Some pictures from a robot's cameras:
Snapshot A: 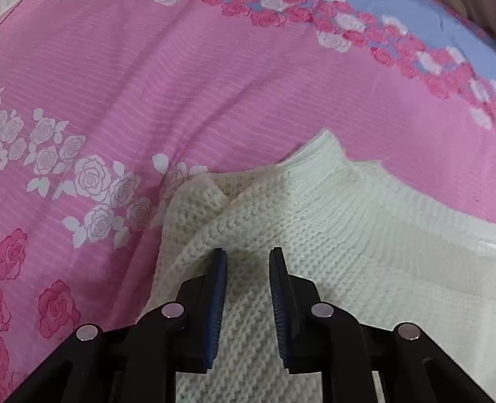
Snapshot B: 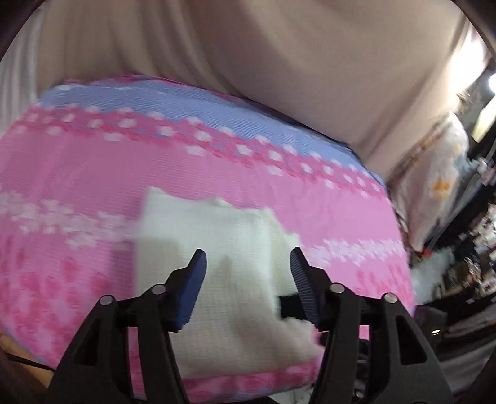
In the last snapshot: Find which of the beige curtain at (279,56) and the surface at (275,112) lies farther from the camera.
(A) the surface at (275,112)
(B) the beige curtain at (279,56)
A
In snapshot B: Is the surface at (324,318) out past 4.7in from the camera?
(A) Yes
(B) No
B
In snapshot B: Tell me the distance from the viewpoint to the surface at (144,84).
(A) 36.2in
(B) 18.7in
B
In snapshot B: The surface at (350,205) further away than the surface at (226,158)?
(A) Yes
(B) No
A
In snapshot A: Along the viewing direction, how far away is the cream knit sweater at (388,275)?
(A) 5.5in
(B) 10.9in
A
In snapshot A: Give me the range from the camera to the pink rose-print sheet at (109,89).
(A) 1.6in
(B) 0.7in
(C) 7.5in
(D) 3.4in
C
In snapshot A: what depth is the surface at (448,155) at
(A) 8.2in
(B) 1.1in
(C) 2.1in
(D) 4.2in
A
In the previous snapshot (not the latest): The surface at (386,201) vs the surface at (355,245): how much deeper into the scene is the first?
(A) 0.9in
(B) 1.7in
A
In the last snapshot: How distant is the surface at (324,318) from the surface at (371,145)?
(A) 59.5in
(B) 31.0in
B
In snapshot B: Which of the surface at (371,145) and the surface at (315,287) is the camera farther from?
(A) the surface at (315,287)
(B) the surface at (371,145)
B
